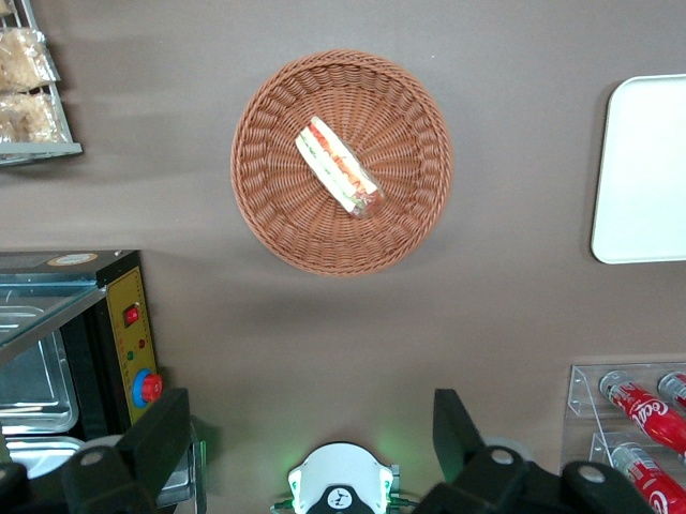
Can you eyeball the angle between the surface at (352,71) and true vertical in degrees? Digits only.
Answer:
29
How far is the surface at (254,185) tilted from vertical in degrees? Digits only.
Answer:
35
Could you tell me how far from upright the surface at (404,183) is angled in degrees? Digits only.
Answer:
83
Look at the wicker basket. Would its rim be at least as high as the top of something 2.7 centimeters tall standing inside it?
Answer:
Yes.
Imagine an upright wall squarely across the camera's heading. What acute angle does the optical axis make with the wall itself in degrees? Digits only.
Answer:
16
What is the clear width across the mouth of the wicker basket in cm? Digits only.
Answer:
27.4
